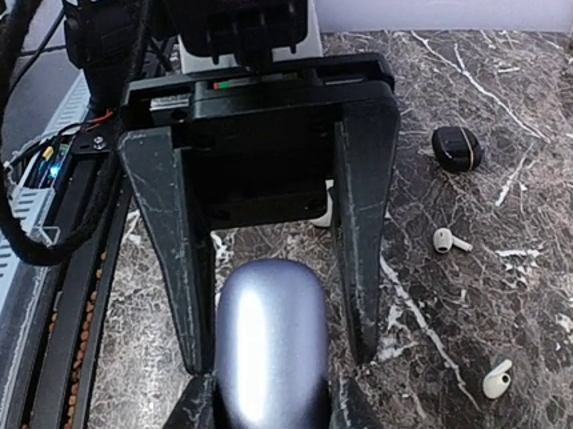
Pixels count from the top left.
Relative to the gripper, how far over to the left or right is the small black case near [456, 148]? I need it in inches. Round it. 7 inches right
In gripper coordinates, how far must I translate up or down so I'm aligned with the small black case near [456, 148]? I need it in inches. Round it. 3 inches down
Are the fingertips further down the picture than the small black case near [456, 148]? yes
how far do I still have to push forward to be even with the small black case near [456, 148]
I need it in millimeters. approximately 299 millimeters
